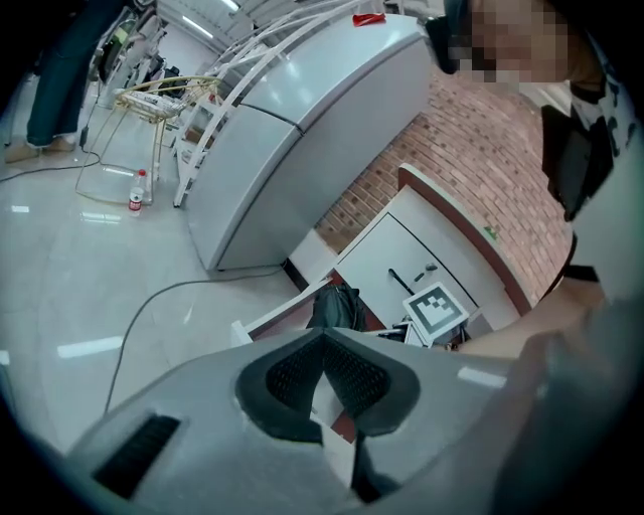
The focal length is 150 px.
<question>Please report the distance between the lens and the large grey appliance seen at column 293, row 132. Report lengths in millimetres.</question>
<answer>Roughly 369mm</answer>
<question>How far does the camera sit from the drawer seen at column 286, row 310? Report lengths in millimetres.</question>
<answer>Roughly 304mm</answer>
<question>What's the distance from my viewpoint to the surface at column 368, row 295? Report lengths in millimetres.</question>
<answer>Roughly 342mm</answer>
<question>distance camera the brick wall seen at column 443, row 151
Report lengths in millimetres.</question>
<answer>Roughly 662mm</answer>
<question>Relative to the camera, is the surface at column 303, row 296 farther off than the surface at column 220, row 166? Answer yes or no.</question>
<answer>No</answer>
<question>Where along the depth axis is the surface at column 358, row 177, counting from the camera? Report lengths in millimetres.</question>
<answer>Roughly 893mm</answer>
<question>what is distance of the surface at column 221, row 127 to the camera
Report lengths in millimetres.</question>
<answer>Roughly 558mm</answer>
